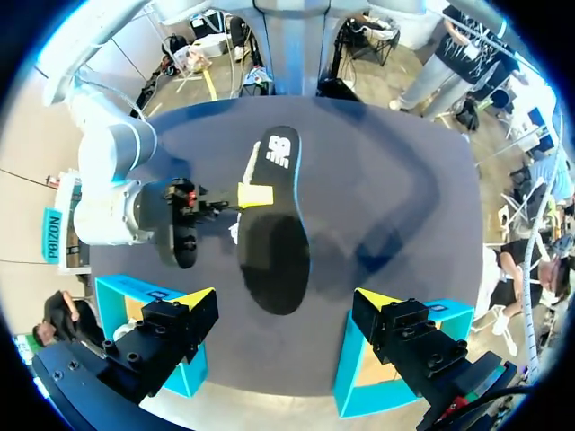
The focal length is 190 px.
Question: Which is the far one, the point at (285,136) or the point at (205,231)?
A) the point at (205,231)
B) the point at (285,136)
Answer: A

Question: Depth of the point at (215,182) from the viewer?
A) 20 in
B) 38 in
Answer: A

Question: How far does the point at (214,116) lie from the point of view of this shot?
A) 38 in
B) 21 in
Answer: B

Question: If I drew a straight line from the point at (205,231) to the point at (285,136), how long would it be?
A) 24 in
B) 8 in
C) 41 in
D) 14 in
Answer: D

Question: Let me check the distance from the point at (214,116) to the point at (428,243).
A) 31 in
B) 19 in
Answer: A

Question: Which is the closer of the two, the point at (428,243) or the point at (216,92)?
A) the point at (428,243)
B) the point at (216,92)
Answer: A

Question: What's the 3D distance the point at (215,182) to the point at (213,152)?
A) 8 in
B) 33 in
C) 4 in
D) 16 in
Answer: C

